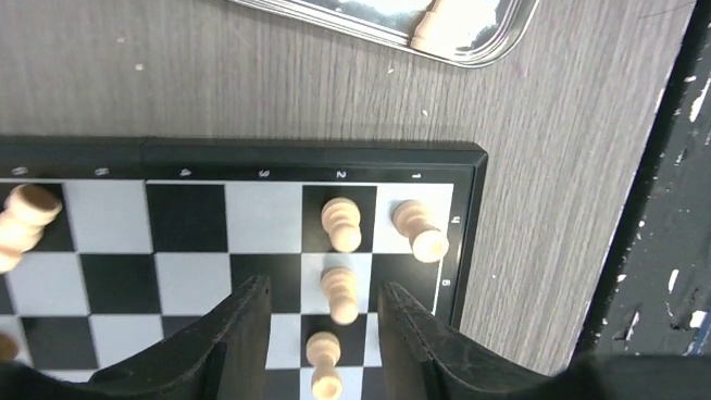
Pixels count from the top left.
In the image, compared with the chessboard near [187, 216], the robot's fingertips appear lower.
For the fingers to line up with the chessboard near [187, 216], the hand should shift 0.057m left.
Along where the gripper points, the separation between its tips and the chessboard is 0.050m.
